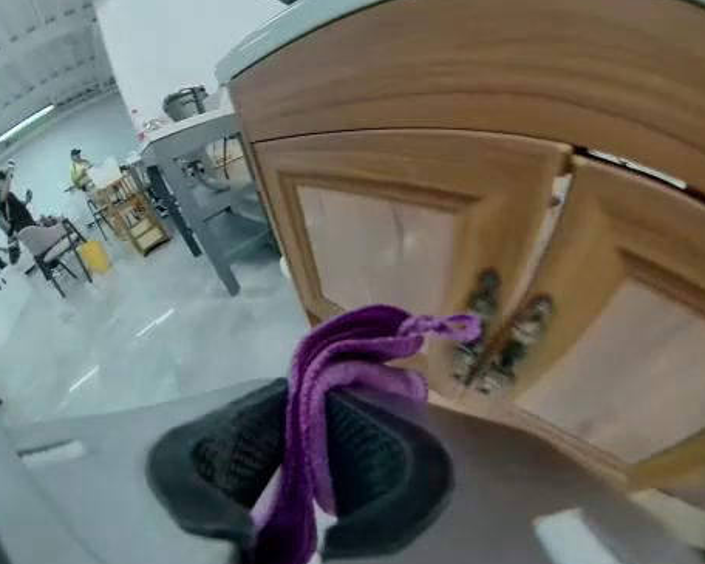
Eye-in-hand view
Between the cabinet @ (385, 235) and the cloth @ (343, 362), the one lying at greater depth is the cabinet.
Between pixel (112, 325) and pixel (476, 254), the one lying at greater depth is pixel (112, 325).
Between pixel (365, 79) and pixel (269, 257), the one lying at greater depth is pixel (269, 257).
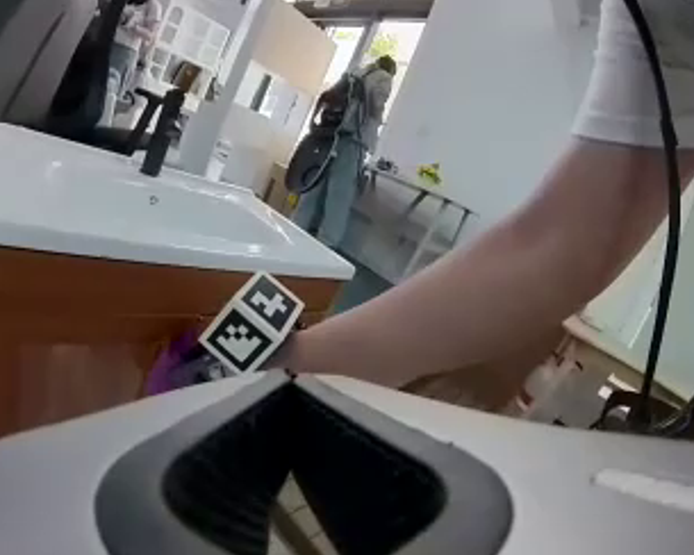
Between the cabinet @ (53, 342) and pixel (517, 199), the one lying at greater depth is pixel (517, 199).
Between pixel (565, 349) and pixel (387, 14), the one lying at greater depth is pixel (387, 14).
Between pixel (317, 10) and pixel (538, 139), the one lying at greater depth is pixel (317, 10).
